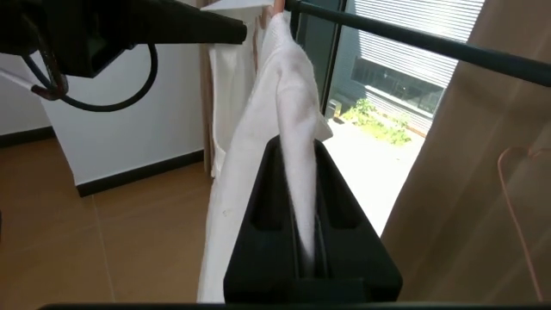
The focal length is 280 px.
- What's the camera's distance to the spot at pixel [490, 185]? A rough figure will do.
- 17 inches.
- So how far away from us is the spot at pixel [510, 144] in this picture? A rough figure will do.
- Estimated at 16 inches.
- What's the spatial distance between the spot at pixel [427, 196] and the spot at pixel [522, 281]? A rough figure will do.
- approx 7 inches
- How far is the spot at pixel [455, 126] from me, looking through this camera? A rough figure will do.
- 18 inches.
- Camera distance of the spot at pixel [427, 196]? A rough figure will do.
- It's 20 inches away.
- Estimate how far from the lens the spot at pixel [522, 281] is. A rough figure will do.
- That's 16 inches.
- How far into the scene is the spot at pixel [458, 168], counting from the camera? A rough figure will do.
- Approximately 18 inches.
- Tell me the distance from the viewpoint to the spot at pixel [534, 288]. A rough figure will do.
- Somewhere near 16 inches.
